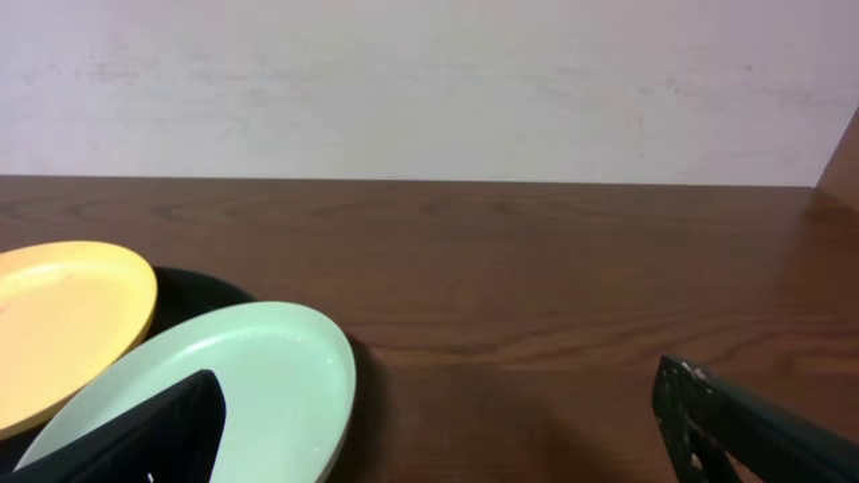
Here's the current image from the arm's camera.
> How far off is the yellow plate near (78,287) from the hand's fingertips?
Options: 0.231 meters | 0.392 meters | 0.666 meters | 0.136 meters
0.392 meters
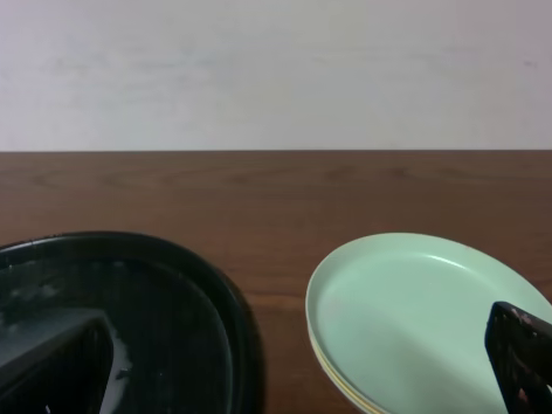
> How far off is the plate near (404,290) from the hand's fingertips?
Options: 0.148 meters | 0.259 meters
0.259 meters
